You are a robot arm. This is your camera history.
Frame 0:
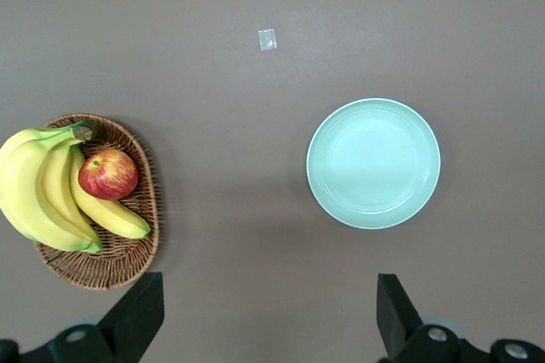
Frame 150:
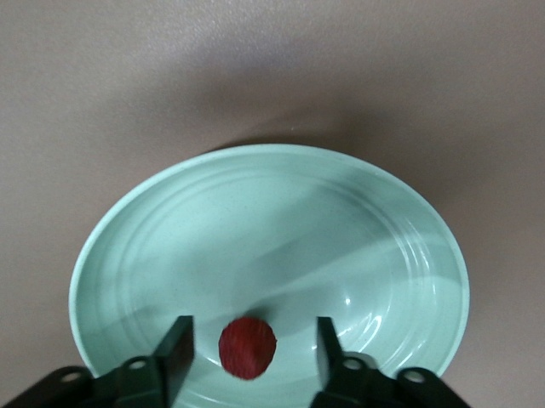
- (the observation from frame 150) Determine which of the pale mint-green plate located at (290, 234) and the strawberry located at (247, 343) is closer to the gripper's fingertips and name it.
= strawberry
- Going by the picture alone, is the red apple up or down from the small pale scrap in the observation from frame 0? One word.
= down
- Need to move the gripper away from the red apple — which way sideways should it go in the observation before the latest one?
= right
